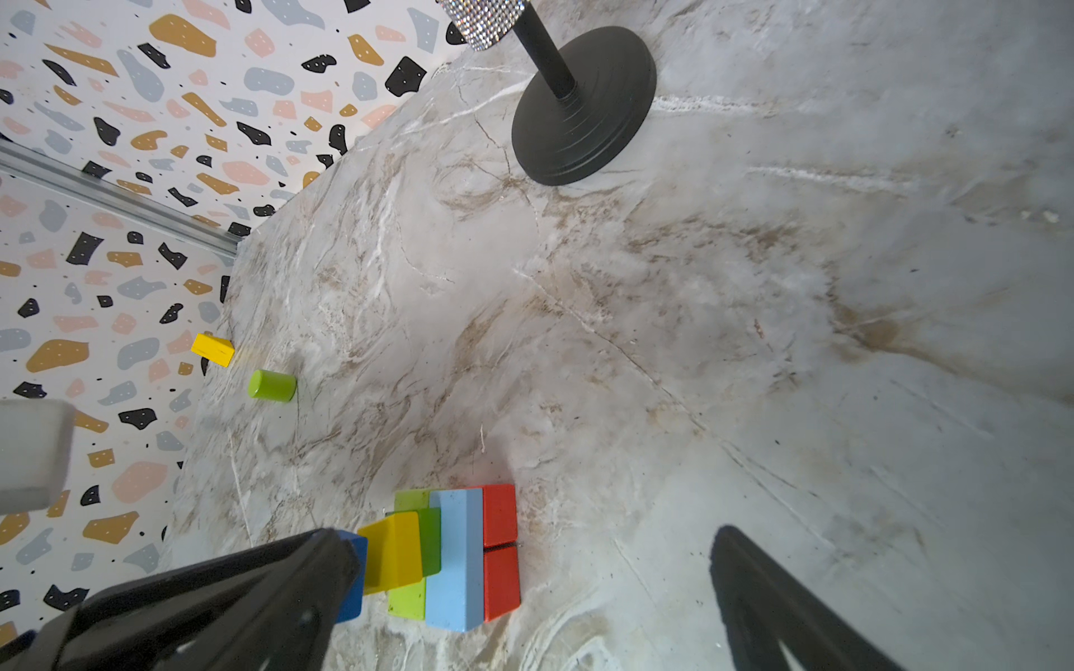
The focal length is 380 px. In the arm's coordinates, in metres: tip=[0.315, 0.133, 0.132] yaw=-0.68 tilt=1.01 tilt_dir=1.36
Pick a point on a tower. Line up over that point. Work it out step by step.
Tower: at (460, 557)
Where the gripper would land: (665, 523)
Error right in the image ≈ -0.092 m
Error up in the image ≈ -0.015 m
Image right, in the arm's axes = (cos(yaw), sin(yaw)) = (cos(-0.68), sin(-0.68)) = (0.778, -0.629)
Image up, in the arm's axes = (-sin(yaw), cos(yaw)) = (0.629, 0.778)
Move = error right · image right + error up · image up = -0.092 · (0.778, -0.629) + (-0.015) · (0.629, 0.778) = (-0.081, 0.046) m
Target = tip + move = (0.315, 0.133) + (-0.081, 0.046) = (0.234, 0.179) m
Distance to move = √((-0.081)² + 0.046²) = 0.093 m
Lined up before the move (within 0.02 m)? 0.093 ≥ 0.02, so no
